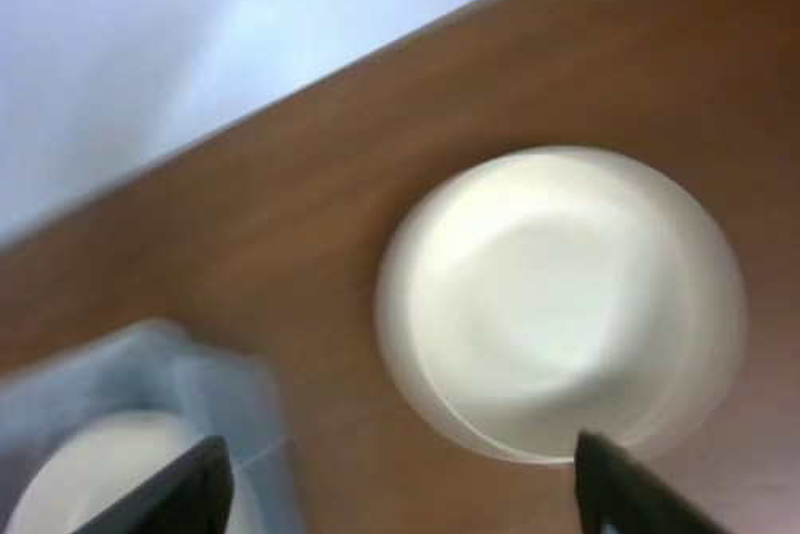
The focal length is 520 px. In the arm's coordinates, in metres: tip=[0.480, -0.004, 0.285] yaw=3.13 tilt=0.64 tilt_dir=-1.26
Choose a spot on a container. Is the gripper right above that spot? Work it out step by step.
Container: pixel (158, 372)
Spot straight below the gripper: (487, 390)
Offset right in the image ≈ -0.274 m
Offset up in the image ≈ 0.011 m
Image right, in the arm's axes = (cos(yaw), sin(yaw)) = (cos(3.13), sin(3.13)) = (-1.000, 0.012)
Image up, in the arm's axes = (-sin(yaw), cos(yaw)) = (-0.012, -1.000)
Move = offset right × image right + offset up × image up = -0.274 × (-1.000, 0.012) + 0.011 × (-0.012, -1.000) = (0.274, -0.014) m
Target = tip + move = (0.480, -0.004) + (0.274, -0.014) = (0.754, -0.018) m
Distance to move = √(0.274² + (-0.014)²) = 0.274 m
Lined up (within 0.02 m)? 0.274 ≥ 0.02, so no
